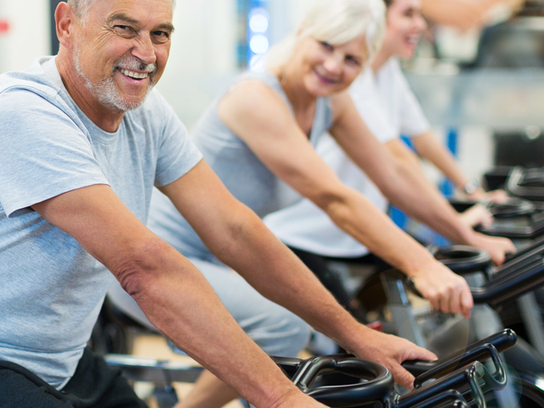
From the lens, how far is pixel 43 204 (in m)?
1.15

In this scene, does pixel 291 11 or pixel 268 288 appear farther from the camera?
pixel 291 11

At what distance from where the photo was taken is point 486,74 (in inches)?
150

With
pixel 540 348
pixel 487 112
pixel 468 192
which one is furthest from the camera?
pixel 487 112

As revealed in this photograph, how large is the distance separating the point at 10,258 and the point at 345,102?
4.08 ft

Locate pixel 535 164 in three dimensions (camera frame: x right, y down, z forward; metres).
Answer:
(1.24, -0.19, 3.88)

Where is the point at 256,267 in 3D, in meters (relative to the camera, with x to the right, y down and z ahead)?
(-0.03, 0.12, 1.51)

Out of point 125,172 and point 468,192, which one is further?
point 468,192

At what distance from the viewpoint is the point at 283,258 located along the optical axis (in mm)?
1513

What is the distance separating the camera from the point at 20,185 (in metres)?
1.14

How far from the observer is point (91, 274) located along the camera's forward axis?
1.37m

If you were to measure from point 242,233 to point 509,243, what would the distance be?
3.49 ft

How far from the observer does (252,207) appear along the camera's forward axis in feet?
6.93

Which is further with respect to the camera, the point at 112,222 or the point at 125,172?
the point at 125,172

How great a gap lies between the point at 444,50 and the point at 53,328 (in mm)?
2914

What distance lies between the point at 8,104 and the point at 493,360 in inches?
32.0

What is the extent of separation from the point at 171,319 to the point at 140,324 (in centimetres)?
118

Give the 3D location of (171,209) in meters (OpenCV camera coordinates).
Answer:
(-0.26, 0.01, 2.07)

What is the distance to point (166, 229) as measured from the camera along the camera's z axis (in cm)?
207

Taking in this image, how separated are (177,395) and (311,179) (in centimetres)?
81

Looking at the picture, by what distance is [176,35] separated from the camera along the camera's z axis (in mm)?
3957

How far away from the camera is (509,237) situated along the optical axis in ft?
7.79

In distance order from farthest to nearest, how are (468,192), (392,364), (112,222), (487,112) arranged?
(487,112), (468,192), (392,364), (112,222)
